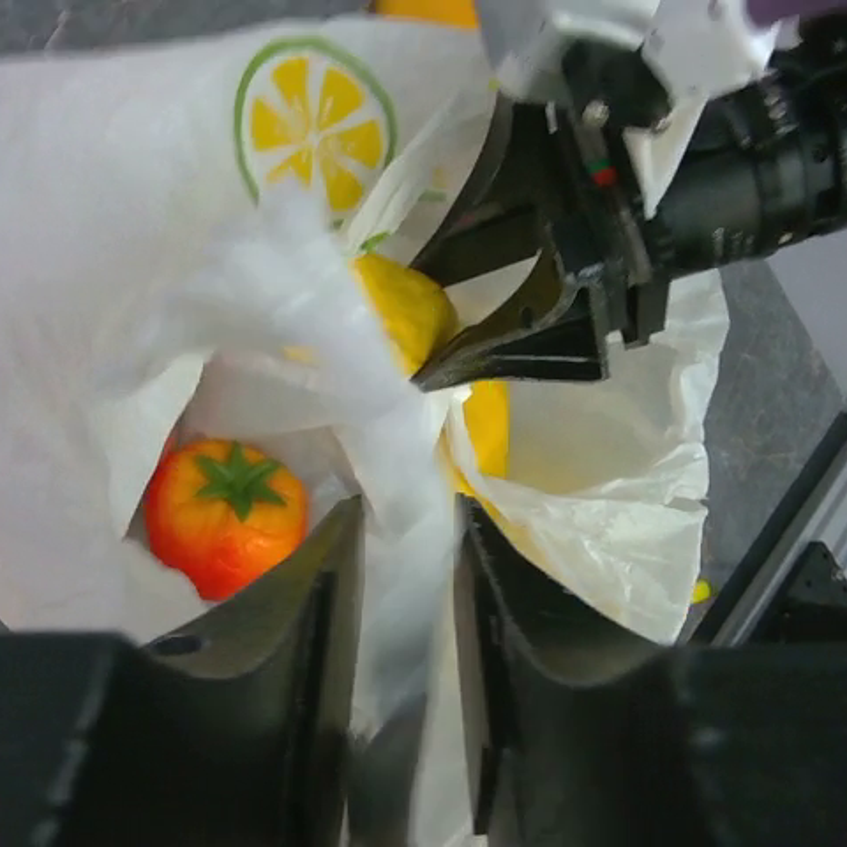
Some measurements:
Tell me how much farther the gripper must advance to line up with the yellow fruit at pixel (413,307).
5.2 in.

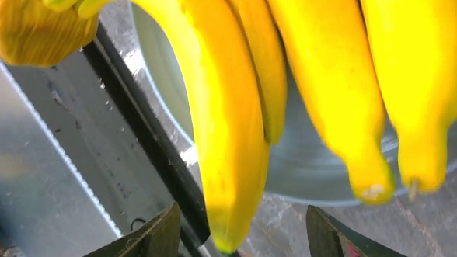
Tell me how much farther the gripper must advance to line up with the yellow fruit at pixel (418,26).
0.6 in.

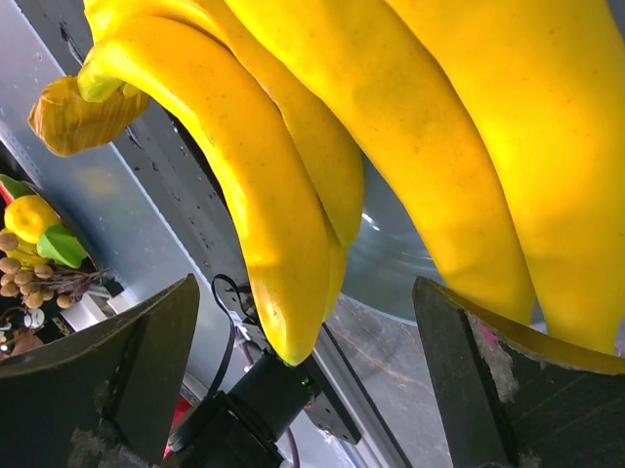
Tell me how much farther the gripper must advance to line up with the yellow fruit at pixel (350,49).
0.6 in.

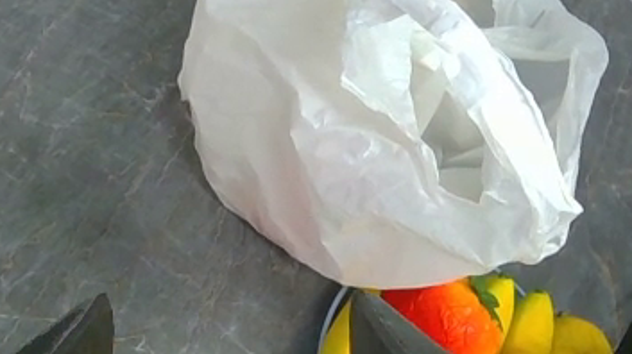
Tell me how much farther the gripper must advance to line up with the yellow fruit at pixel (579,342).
6.3 in.

